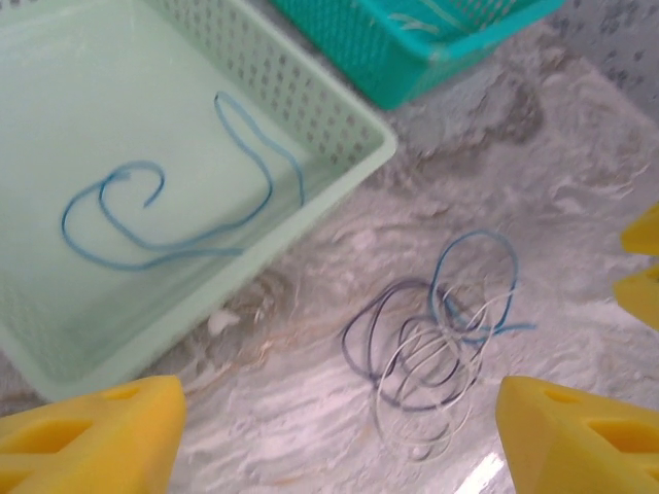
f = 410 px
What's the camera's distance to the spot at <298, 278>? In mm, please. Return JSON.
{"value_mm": 315}
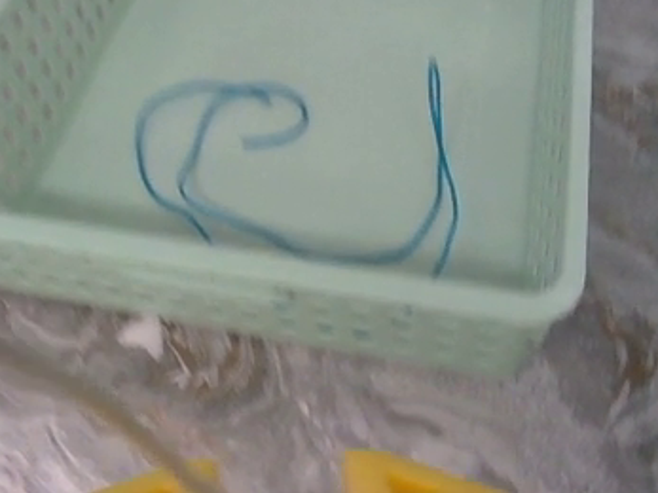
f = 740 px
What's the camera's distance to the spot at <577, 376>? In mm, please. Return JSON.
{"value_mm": 295}
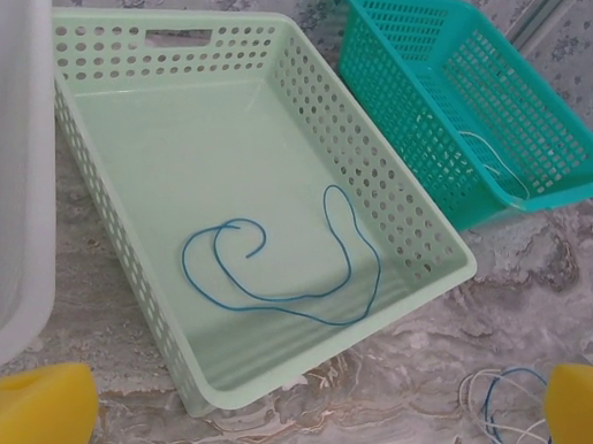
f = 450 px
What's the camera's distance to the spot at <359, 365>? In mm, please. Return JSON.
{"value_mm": 376}
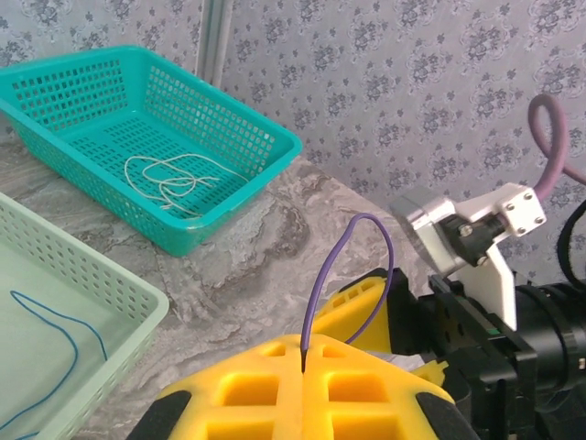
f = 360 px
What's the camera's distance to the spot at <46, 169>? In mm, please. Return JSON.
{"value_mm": 493}
